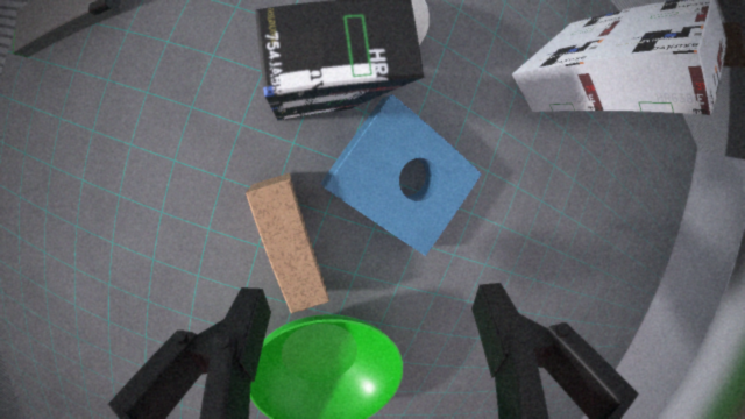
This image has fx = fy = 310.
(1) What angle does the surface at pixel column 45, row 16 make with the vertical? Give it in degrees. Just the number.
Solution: 90
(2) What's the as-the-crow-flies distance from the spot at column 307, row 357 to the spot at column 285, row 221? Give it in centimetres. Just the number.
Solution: 9.8
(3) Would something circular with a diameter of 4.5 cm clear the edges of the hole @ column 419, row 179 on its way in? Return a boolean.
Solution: False
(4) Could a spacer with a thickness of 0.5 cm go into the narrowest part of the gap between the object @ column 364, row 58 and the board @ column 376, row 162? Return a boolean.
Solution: True
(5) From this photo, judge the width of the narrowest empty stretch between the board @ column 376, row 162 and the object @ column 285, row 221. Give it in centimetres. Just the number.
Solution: 1.4
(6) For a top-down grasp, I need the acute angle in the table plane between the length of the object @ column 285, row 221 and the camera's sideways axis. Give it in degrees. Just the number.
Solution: 76
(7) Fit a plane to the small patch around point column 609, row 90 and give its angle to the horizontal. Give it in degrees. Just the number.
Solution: 90
